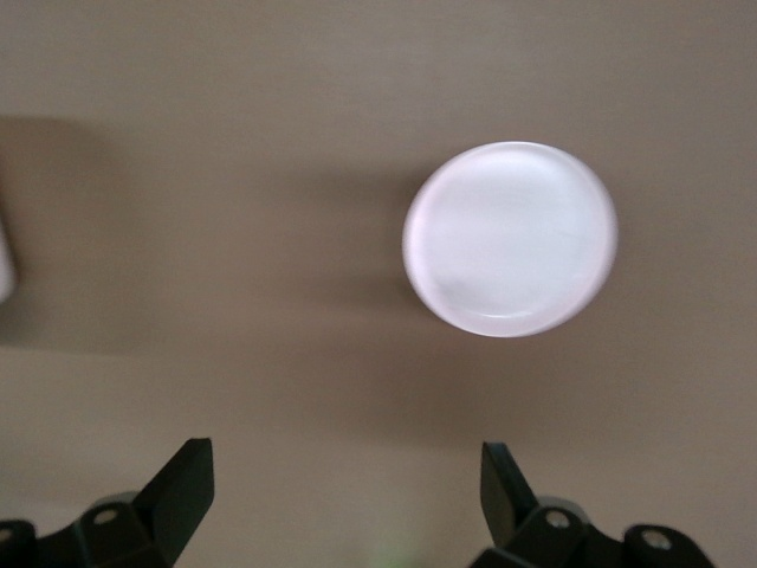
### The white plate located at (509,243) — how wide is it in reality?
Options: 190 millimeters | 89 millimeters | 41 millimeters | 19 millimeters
190 millimeters

